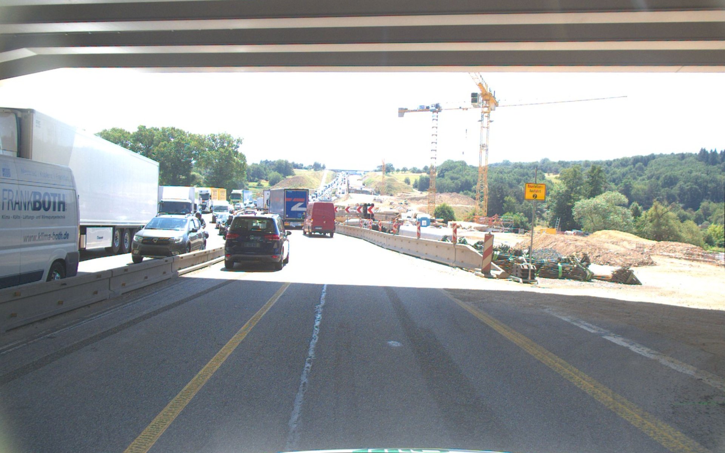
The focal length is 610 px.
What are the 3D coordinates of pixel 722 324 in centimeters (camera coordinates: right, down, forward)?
(622, 170, 1071)

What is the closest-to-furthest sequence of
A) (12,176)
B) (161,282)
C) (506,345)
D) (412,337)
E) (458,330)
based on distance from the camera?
1. (506,345)
2. (412,337)
3. (458,330)
4. (12,176)
5. (161,282)

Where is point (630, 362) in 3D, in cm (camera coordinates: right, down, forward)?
(298, 152, 695)

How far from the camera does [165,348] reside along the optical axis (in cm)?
729

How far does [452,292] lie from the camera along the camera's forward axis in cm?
1371

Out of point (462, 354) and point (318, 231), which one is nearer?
point (462, 354)

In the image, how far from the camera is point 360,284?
1515 centimetres

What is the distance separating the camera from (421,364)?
21.8 ft

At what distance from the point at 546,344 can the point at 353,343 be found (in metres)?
2.54

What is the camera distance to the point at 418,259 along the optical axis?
25160mm

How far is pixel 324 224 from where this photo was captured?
46.6 m

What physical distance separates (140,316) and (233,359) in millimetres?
3454

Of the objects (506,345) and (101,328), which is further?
(101,328)

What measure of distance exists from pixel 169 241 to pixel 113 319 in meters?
10.8

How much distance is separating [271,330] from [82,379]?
123 inches

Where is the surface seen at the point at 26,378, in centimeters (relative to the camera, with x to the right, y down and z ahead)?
(-328, 142, 584)

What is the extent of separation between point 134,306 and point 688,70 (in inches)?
557

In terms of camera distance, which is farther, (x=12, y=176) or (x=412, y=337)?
(x=12, y=176)

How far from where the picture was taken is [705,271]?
105 feet

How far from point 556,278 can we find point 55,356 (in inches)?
616

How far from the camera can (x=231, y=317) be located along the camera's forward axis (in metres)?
9.75

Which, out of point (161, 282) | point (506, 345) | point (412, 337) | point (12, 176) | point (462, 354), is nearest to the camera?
point (462, 354)

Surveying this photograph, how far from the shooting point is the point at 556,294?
1377cm
